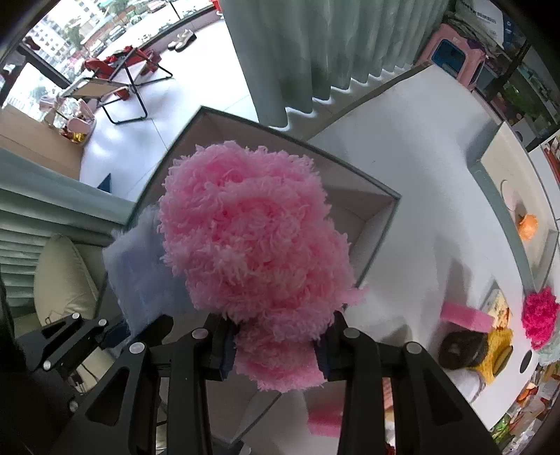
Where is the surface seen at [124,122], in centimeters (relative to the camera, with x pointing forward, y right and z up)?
(104.3, -102.1, 78.8)

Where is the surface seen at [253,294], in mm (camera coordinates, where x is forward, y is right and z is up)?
(82, -8, -22)

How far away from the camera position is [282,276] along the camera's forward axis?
0.081 meters

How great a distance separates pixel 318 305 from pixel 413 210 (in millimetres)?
214

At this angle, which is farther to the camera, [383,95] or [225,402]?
[383,95]

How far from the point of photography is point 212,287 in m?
0.082

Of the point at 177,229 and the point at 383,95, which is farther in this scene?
the point at 383,95

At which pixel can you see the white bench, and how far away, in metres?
(413, 182), 0.226 metres

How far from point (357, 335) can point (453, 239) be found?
24.4cm

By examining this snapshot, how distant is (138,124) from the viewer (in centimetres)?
100.9

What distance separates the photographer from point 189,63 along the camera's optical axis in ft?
3.385

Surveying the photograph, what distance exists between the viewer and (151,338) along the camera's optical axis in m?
0.118

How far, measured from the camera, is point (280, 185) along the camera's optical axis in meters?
0.082

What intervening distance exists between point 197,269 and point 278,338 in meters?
0.044

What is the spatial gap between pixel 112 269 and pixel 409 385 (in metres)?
0.142

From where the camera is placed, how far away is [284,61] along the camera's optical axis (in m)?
0.535

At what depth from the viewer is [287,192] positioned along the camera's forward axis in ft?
0.265

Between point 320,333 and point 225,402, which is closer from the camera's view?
point 320,333
